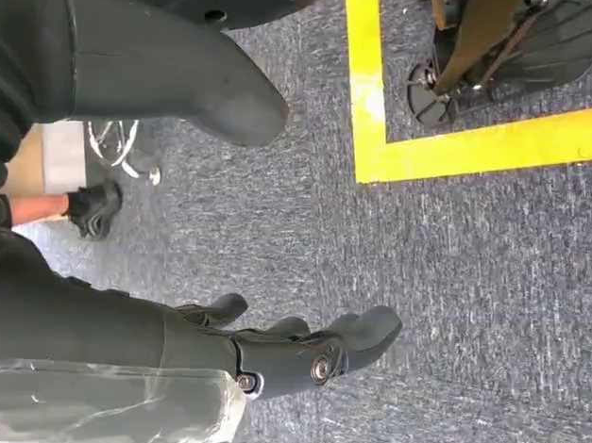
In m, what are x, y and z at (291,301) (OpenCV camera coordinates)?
(-0.010, 0.152, 0.777)

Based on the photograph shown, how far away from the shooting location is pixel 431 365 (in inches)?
24.19

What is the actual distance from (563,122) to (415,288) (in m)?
0.29

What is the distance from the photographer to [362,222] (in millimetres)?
673

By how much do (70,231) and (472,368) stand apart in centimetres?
129.4

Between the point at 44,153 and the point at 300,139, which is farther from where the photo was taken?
the point at 44,153

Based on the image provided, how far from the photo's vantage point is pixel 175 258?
998 millimetres

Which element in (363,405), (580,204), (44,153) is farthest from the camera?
(44,153)

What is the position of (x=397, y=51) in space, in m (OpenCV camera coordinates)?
(0.153, -0.256, 0.617)

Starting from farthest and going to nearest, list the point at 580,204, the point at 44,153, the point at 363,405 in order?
the point at 44,153 → the point at 363,405 → the point at 580,204

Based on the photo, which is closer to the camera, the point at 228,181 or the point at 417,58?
the point at 417,58

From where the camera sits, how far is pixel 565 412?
51.1cm

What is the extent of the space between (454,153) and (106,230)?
1.01m

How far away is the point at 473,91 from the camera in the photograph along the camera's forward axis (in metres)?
0.54

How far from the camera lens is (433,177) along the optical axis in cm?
59.6

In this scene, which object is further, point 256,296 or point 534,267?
point 256,296

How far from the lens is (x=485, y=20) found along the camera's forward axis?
334mm

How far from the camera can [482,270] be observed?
562 mm

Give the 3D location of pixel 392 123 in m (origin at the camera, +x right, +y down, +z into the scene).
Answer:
(0.147, -0.150, 0.631)

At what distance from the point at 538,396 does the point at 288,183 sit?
1.653 ft

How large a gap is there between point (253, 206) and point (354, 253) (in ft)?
0.80

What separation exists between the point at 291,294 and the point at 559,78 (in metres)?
0.53

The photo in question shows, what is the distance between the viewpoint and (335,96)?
0.69m
